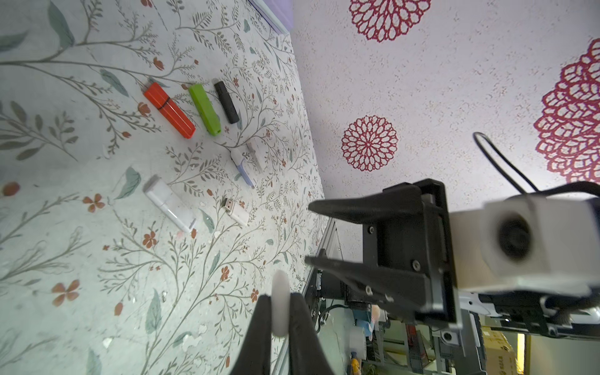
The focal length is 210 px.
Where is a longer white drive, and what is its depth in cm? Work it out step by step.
Pixel: (168, 202)
Opposite edges: (148, 181), (193, 228)
Span in pixels = sqrt((193 - 148)^2 + (228 - 181)^2) = 65 px
True span: about 5.6 cm
Depth = focal length * true span / span in pixels = 210 * 5.6 / 65 = 18.1 cm
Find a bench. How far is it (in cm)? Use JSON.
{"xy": [97, 292], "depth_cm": 14.1}
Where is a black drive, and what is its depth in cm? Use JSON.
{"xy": [226, 102], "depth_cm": 27.9}
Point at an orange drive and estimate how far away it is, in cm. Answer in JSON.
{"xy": [170, 109], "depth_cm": 20.1}
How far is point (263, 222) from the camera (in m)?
0.334
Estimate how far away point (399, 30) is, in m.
0.584
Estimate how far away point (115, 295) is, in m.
0.150
